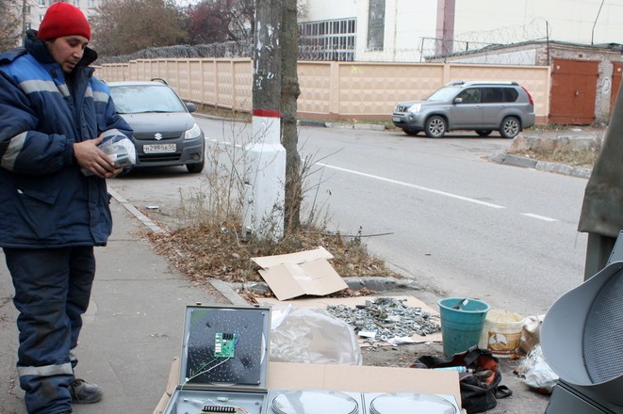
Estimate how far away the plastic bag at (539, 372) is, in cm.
494.1
